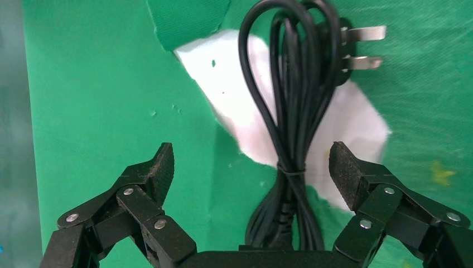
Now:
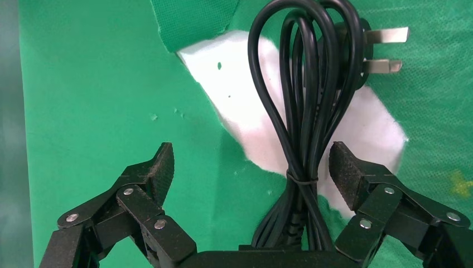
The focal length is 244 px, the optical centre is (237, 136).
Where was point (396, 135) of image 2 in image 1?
[379, 128]
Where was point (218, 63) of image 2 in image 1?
[213, 61]
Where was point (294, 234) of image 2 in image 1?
[285, 223]
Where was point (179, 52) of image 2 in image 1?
[176, 51]
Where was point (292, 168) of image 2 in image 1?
[281, 160]
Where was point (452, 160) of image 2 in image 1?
[431, 151]
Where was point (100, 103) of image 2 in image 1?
[101, 100]
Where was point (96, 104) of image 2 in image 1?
[98, 101]
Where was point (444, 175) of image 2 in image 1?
[424, 166]
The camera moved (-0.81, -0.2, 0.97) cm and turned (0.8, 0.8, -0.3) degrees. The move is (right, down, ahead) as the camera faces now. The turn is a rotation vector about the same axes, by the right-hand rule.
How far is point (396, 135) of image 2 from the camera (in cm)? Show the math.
Match in image 1: (379, 128)
Lens distortion: small
Without the rotation = (379, 128) rotated by (-0.8, -0.8, 0.3) degrees = (374, 132)
Shift in x = 374 − 396 = -22 px
Pixels from centre = 374 − 237 = 137 px
Depth = (focal length × move right − pixels from centre × move ahead) ÷ shift = (244 × (-0.81) − 137 × 0.97) ÷ (-22) = (-197.64 − 132.89) ÷ (-22) = -330.53 ÷ (-22) = 15.0 cm
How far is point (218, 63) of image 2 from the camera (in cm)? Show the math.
Match in image 1: (213, 61)
Lens distortion: small
Without the rotation = (213, 61) rotated by (-0.8, -0.8, 0.3) degrees = (210, 64)
Shift in x = 210 − 218 = -8 px, too small to triangulate
Estimated depth ≈ 18.5 cm
